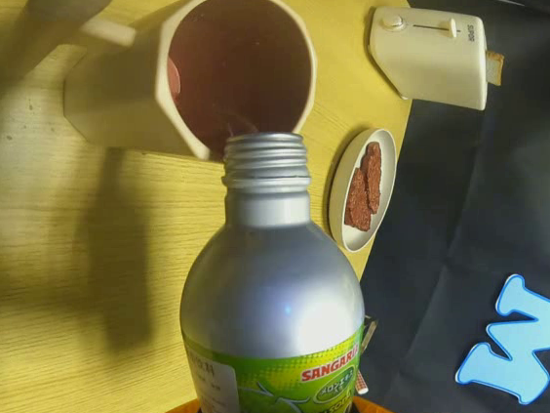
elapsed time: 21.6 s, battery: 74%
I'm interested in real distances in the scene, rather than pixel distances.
Q: From pixel (243, 248), how far is pixel (489, 270)? Tell me briefly.
A: They're about 0.709 metres apart.
Q: Has pixel (243, 248) got more than 0.046 metres of space between it and the camera? Yes or no?
A: Yes
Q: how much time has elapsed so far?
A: 21.6 s
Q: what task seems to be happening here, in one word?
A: pouring
Q: Please identify which of the bottle located at (271, 323) and pixel (489, 270) is nearest the camera. Tell me briefly.
A: The bottle located at (271, 323), I think.
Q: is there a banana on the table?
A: no, there's no banana in view.
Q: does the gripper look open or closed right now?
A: closed around a bottle
Q: For this photo, is pixel (333, 211) or pixel (54, 128) closer to the camera? Tell me briefly.
A: Pixel (54, 128) is in front.
